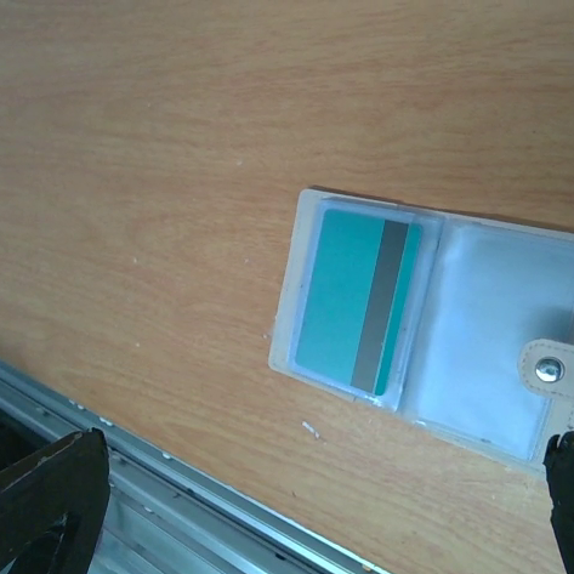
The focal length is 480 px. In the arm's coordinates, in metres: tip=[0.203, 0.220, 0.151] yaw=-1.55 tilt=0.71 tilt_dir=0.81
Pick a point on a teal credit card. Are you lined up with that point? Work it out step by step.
Teal credit card: at (365, 254)
Where the gripper would land, going straight down: (489, 370)
Offset right in the image ≈ -0.058 m
Offset up in the image ≈ 0.054 m
Image right, in the arm's axes = (cos(yaw), sin(yaw)) = (cos(-1.55), sin(-1.55)) = (0.021, -1.000)
Image up, in the arm's axes = (-sin(yaw), cos(yaw)) = (1.000, 0.021)
Move = offset right * image right + offset up * image up = -0.058 * (0.021, -1.000) + 0.054 * (1.000, 0.021) = (0.053, 0.059) m
New position = tip + move = (0.203, 0.220) + (0.053, 0.059) = (0.256, 0.279) m
Distance to move = sqrt(0.053^2 + 0.059^2) = 0.079 m
Lined up (within 0.02 m)? 0.079 >= 0.02, so no
